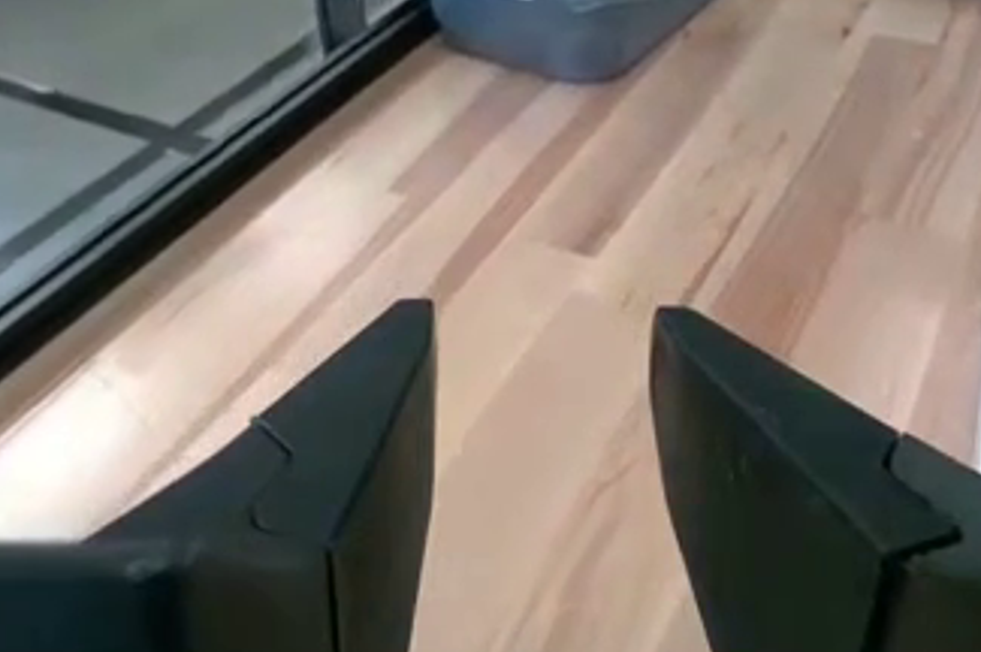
Question: How far forward must the end effector still travel before its fingertips draw even with the grey bin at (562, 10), in m?
Answer: about 0.421 m

Question: Operator question: is the grey bin on the right of the gripper?
Answer: yes

